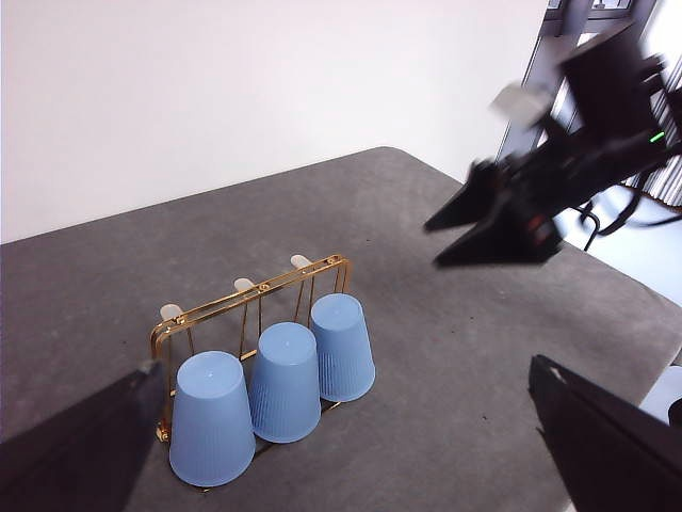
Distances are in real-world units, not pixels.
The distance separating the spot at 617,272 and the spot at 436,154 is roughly 27.6 inches.
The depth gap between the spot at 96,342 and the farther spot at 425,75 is 24.7 inches.
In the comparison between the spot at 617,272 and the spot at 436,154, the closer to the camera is the spot at 617,272.
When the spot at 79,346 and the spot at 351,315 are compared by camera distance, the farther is the spot at 79,346.
